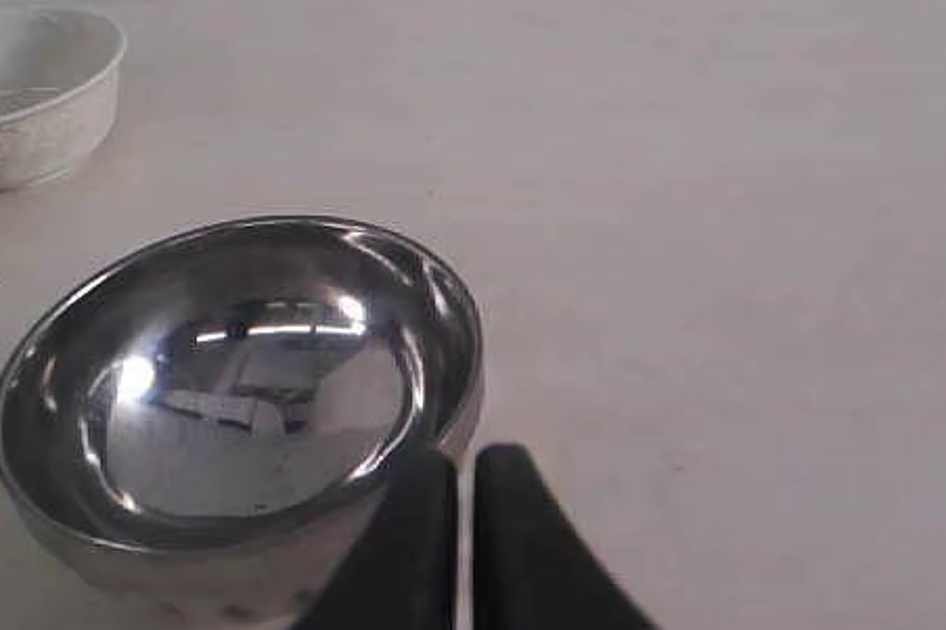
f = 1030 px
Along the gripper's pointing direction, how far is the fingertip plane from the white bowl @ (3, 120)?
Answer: 13.3 inches
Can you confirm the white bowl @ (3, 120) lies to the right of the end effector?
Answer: no
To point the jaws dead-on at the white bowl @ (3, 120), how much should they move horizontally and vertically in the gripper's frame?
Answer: 7.8 inches left and 1.4 inches down
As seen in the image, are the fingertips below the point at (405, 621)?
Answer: no
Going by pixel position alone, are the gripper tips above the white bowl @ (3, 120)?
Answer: no
